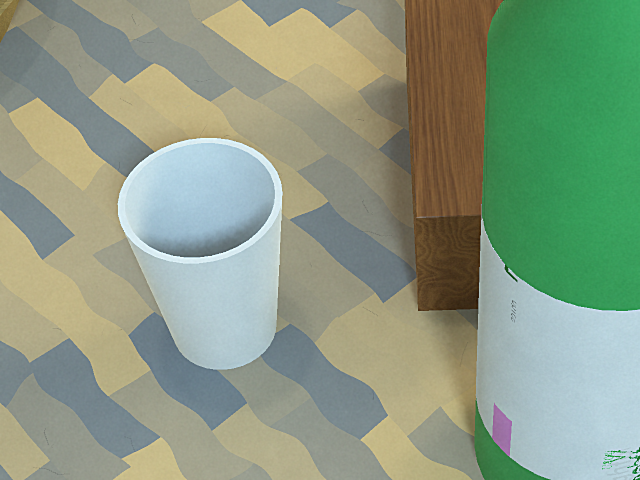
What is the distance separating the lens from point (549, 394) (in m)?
0.536

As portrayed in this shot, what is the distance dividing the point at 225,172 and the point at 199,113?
135mm

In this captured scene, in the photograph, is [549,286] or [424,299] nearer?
[549,286]

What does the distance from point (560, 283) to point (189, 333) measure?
0.699 ft

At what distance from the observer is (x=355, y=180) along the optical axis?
29.06 inches

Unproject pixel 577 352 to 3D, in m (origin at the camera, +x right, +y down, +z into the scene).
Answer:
(0.089, 0.039, 0.510)

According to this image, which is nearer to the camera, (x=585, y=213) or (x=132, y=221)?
(x=585, y=213)

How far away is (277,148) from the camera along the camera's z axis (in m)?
0.755

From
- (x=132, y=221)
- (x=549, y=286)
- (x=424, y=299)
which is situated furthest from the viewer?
(x=424, y=299)

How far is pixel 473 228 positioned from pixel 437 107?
6.6 centimetres

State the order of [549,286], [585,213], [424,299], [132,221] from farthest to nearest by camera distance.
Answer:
[424,299]
[132,221]
[549,286]
[585,213]

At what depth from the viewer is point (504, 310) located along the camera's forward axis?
0.522 m

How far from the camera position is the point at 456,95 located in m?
0.676

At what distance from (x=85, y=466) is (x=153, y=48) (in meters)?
0.261

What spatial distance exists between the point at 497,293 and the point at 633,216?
0.082 metres

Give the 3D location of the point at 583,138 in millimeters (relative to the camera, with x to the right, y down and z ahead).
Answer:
(77, -29, 431)

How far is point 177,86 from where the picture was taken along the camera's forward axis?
31.03 inches

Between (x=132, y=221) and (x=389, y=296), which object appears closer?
(x=132, y=221)

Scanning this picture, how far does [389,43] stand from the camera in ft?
2.620

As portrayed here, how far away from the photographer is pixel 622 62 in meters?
0.419

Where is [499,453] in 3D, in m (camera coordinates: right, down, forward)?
(0.072, 0.086, 0.594)

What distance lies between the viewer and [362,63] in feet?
2.592

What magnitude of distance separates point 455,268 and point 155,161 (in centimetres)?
14.1
